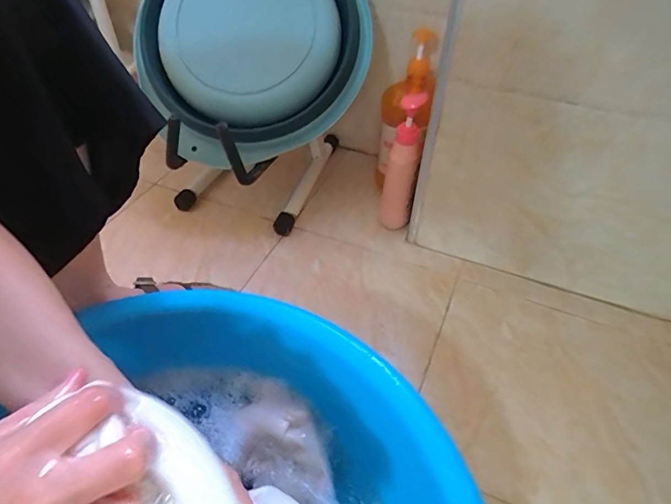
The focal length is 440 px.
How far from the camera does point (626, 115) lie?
0.484m

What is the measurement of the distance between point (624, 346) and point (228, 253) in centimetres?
60.4

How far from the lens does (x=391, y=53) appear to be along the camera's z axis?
0.796 meters

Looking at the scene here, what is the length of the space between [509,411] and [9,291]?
0.521 meters

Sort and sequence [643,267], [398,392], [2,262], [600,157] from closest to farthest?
[2,262] < [398,392] < [600,157] < [643,267]

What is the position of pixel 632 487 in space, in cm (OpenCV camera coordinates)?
(32.6, 25.8, 48.1)

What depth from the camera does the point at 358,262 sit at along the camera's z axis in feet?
2.332

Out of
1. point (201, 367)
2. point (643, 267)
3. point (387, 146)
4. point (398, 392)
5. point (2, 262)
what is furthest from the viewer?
point (387, 146)

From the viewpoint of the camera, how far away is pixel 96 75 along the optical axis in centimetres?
32.4

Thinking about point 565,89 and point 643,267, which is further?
point 643,267

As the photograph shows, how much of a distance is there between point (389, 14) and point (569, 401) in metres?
0.665

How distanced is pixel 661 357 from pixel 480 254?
0.273 meters

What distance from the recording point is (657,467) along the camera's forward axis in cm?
49.8

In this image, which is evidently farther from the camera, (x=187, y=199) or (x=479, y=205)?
(x=187, y=199)

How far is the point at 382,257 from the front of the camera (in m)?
0.724

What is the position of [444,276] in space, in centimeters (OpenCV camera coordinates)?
(17.1, 3.9, 69.1)

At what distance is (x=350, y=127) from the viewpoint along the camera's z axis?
1042 mm

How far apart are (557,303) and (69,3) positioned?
67.9 cm

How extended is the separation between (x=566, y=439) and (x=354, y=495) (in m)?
0.270

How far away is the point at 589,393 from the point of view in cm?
55.8

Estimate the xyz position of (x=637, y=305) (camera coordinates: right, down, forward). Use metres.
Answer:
(0.443, 0.079, 0.645)

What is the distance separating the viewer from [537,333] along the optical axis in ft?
1.994

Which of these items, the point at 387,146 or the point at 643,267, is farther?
the point at 387,146
